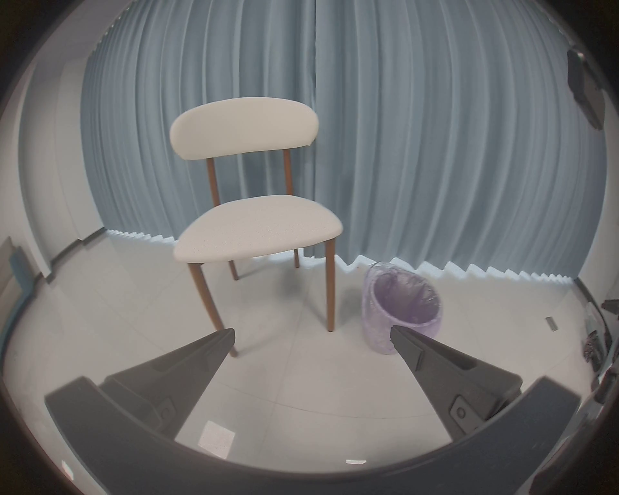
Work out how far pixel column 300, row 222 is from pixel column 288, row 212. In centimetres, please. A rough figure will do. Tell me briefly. Best guess: 8 centimeters.
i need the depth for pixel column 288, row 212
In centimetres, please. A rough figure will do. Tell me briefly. The depth is 45 centimeters.
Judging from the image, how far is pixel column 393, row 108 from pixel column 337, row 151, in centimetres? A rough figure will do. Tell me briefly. About 31 centimeters, straight-line.
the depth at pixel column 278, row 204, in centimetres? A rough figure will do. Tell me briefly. 51 centimeters from the camera.
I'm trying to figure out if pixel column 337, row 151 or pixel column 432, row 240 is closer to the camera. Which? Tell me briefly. I'd say pixel column 337, row 151.
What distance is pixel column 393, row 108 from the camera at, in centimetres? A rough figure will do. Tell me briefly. Roughly 52 centimeters.
